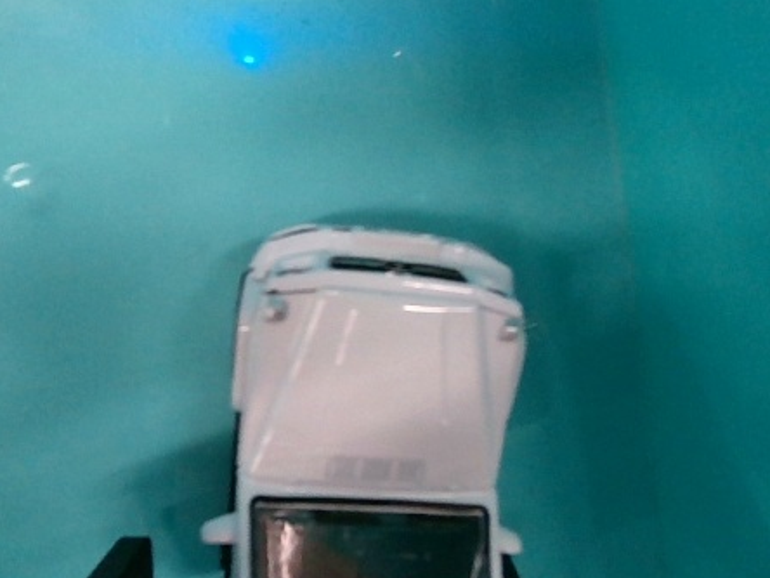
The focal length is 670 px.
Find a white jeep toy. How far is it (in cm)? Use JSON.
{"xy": [378, 358], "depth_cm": 10.8}
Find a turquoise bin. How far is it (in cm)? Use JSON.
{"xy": [66, 110], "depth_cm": 12.1}
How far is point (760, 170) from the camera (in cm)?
9.6
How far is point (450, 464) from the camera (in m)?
0.113
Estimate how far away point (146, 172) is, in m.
0.127
